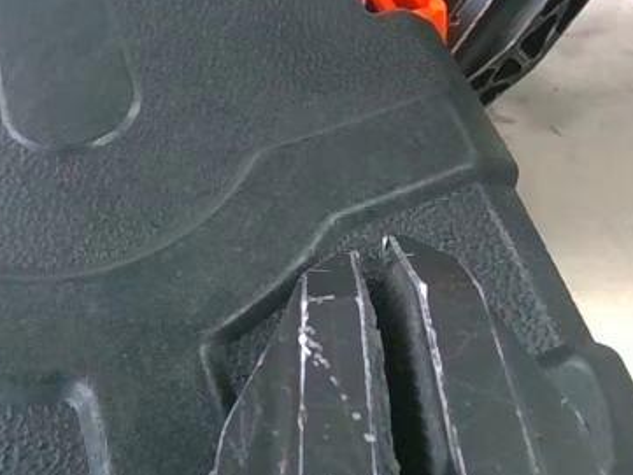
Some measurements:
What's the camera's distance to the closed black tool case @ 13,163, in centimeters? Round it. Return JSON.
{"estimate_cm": 13}

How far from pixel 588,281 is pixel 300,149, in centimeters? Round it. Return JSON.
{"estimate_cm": 7}

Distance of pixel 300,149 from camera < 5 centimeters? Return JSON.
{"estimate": false}

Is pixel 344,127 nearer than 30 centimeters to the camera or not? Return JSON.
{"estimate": true}

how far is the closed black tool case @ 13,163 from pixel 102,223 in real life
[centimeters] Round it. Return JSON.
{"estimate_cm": 2}

